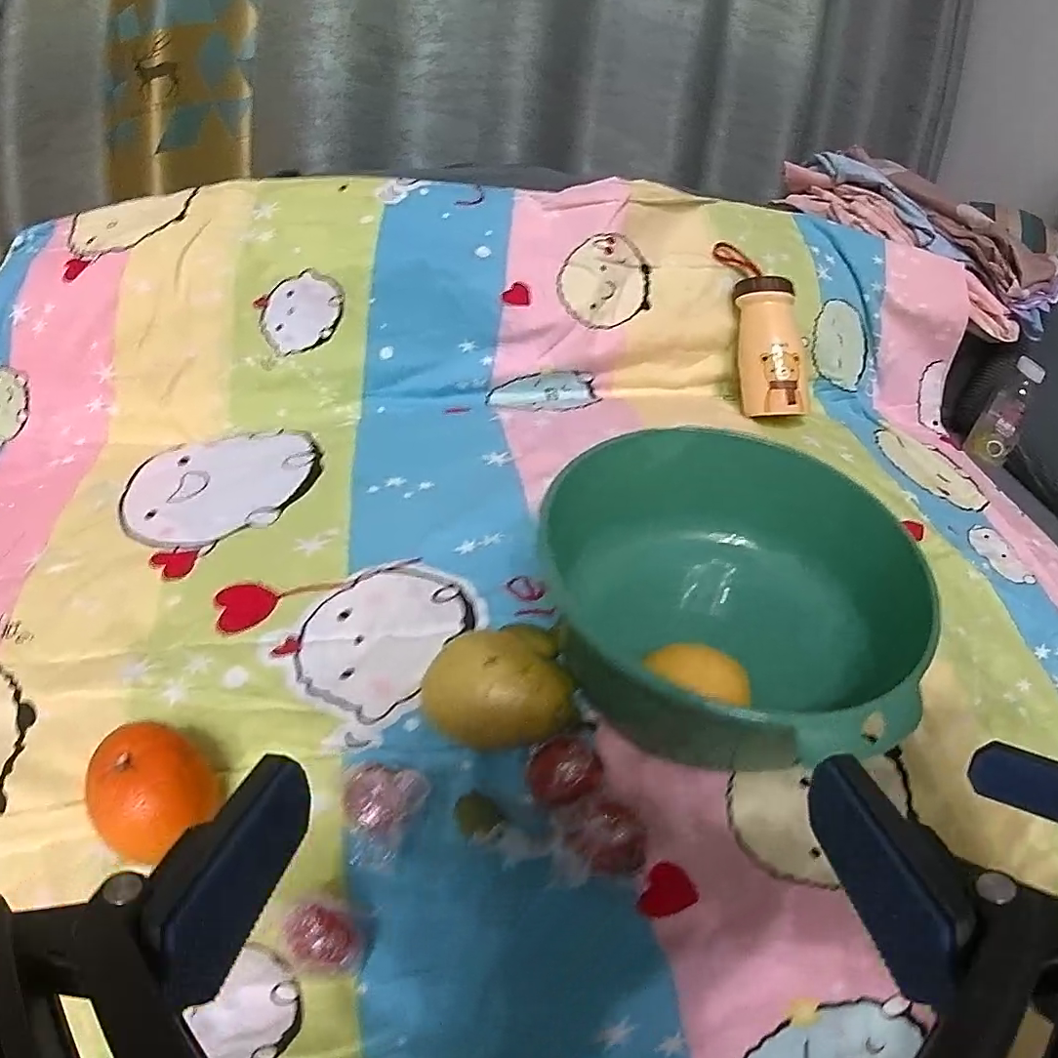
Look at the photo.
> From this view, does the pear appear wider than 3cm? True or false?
True.
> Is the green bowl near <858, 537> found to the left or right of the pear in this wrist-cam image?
Right.
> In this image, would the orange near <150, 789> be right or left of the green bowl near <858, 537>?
Left.
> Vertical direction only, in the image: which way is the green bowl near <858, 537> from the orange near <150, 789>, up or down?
Up.
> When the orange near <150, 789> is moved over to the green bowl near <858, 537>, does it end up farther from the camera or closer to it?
Farther.
